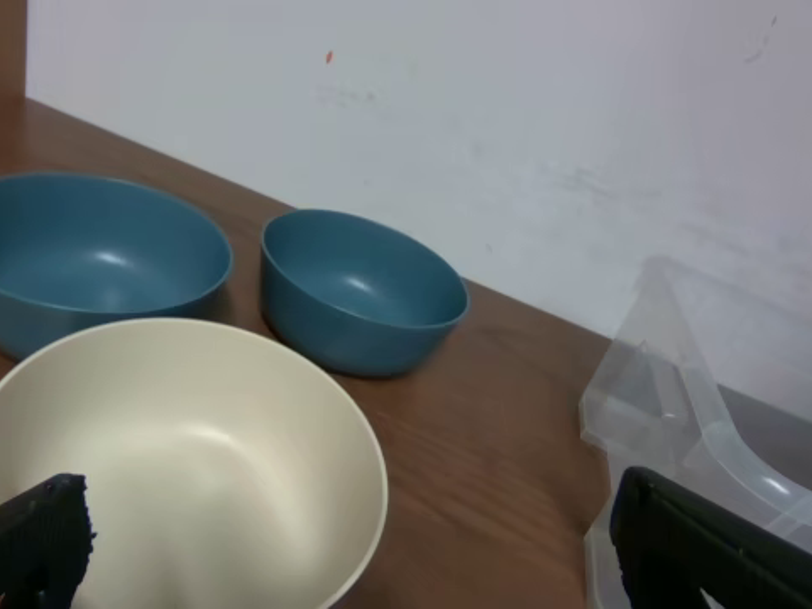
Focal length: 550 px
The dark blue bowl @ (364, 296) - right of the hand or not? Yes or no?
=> yes
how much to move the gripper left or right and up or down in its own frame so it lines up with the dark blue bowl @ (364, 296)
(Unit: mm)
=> 21 millimetres right and 137 millimetres down.
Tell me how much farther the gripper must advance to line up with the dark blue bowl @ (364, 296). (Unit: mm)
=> 375 millimetres forward.
